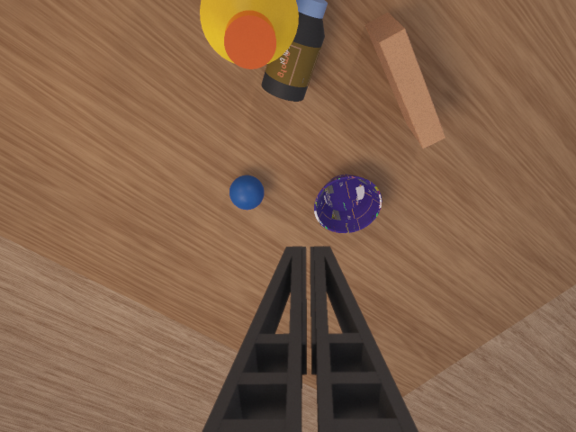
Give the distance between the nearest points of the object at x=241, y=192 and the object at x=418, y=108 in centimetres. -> 17.4
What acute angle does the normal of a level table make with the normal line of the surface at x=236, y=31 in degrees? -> 0
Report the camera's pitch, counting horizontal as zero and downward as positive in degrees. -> 54
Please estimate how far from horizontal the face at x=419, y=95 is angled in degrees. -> 0
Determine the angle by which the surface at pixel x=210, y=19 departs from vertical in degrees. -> 27
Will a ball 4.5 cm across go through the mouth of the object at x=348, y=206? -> Yes.
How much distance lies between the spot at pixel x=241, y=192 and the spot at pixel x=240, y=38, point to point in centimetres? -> 26.6
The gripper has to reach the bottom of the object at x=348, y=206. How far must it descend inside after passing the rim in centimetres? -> 2.6
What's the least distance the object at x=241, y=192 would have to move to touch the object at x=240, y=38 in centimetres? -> 16.3
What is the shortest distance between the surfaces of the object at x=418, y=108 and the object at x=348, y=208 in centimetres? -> 7.0
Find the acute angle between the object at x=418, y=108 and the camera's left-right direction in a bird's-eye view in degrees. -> 61
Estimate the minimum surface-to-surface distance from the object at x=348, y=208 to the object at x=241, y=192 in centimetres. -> 5.9
